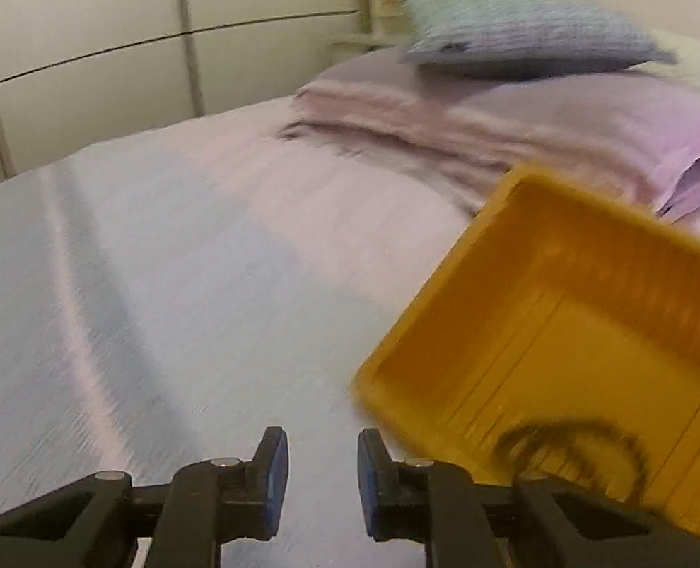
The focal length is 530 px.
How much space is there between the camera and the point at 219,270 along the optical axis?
554 millimetres

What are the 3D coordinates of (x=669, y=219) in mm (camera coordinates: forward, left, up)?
(605, -422, 90)

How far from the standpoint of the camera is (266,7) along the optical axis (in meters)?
2.092

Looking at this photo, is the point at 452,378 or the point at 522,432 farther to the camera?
the point at 452,378

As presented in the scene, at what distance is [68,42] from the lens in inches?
66.95

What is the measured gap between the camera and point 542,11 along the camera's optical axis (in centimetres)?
66.8

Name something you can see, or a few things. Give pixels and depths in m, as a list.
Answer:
- bed (71, 288): 0.540 m
- tray (587, 373): 0.338 m

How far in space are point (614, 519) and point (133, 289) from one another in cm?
53.2

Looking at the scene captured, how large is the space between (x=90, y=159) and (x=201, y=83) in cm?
121.7

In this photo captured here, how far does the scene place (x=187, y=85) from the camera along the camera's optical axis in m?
2.059

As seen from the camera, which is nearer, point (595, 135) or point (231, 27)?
point (595, 135)

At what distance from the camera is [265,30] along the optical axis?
2.137 m

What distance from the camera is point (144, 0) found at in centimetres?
179.9

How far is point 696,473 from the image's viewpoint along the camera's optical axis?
26.6 centimetres

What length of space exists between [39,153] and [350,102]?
1.560 meters

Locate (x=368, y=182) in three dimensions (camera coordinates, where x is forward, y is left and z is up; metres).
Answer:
(0.782, -0.028, 0.152)

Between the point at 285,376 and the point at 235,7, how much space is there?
6.897 feet

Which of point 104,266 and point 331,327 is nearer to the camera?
point 331,327
